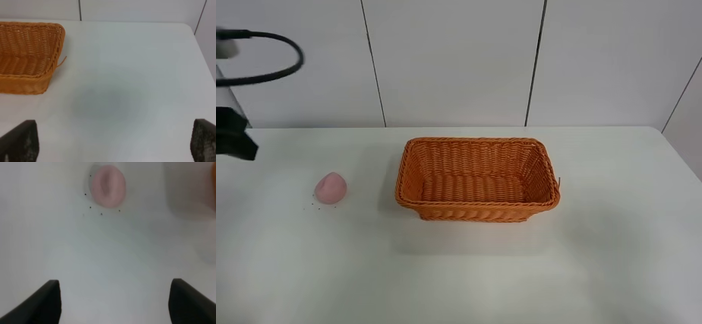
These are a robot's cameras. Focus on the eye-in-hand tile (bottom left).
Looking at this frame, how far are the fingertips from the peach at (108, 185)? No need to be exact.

Roughly 25 cm.

